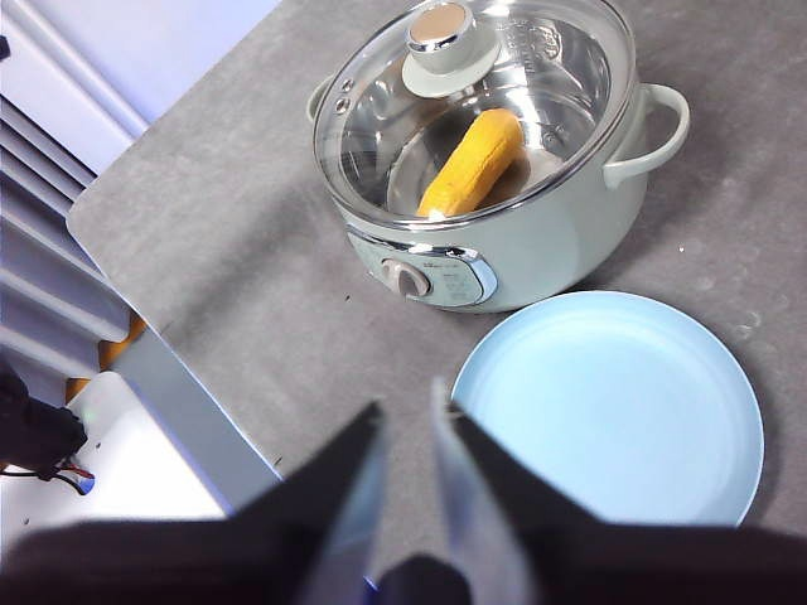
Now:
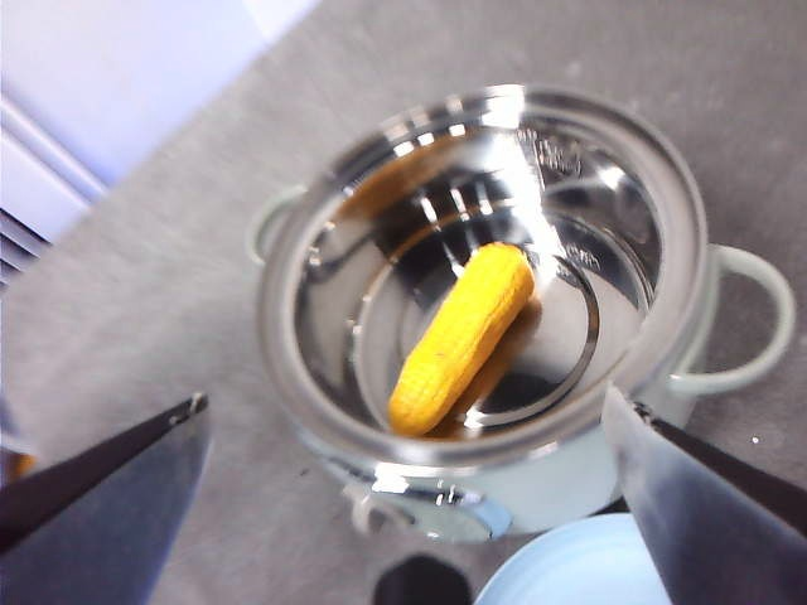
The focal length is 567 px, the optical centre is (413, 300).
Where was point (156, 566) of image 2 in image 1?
on the gripper
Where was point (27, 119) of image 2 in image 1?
[81, 59]
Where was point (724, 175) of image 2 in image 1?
[679, 67]
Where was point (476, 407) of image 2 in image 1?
hidden
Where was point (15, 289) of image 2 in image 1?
[98, 187]
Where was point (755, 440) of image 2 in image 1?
[681, 249]
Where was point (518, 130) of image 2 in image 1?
[511, 19]
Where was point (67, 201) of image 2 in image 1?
[116, 138]
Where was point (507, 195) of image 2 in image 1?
[505, 83]
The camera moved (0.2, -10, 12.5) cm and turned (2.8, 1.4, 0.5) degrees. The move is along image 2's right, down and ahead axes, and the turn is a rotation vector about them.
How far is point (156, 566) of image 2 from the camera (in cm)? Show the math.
Match in image 1: it moves with the camera, so can't triangulate
Estimated depth ≈ 10.7 cm
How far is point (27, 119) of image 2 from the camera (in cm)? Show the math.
Match in image 1: (81, 59)
Lens distortion: small
Without the rotation = (81, 59) rotated by (-2.8, -1.4, -0.5) degrees = (67, 91)
Shift in x = 67 - 27 = 40 px
Pixels from centre = 67 - 413 = -346 px
Depth = (focal length · move right - pixels from centre · move ahead) / shift = (567 · 0.2 - (-346) · 12.5) / 40 = (113.4 - (-4325)) / 40 = 4438.4 / 40 = 111.0 cm
